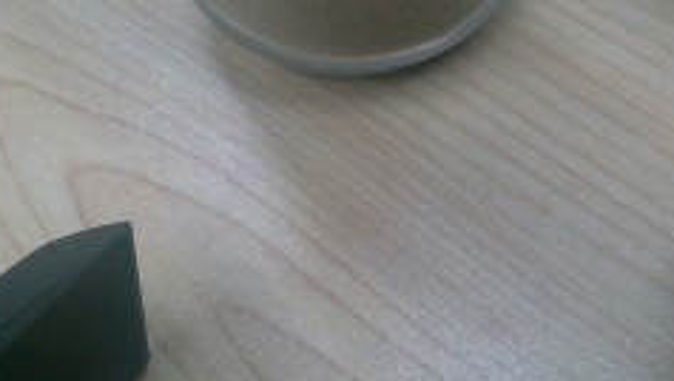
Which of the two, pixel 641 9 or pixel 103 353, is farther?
pixel 641 9

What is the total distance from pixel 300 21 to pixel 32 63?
0.076 metres

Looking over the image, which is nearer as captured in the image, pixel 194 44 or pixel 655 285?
pixel 655 285

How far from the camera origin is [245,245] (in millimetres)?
142

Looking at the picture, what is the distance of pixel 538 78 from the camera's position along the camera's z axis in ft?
0.511

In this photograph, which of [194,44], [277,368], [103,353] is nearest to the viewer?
[103,353]

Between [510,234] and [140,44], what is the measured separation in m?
0.108

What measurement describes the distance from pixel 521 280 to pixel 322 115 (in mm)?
63

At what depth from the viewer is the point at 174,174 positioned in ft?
0.495

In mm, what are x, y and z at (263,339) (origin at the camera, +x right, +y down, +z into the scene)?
(-15, 32, 132)

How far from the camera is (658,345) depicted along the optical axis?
125 mm

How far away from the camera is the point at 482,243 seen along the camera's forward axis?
0.138 meters

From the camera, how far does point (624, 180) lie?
0.142 meters

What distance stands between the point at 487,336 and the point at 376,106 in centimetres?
6.3

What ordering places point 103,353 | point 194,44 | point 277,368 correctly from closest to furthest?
point 103,353 < point 277,368 < point 194,44

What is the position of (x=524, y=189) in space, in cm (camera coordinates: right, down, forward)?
(4.4, 0.0, 14.3)

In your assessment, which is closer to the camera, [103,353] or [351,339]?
[103,353]

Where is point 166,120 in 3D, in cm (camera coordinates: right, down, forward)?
(-4.2, -1.7, 15.7)

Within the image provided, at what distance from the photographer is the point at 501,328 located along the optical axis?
0.424ft

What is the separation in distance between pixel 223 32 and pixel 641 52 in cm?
11.1

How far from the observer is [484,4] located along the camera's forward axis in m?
0.149

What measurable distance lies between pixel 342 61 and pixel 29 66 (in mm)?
83

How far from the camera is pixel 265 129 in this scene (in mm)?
155
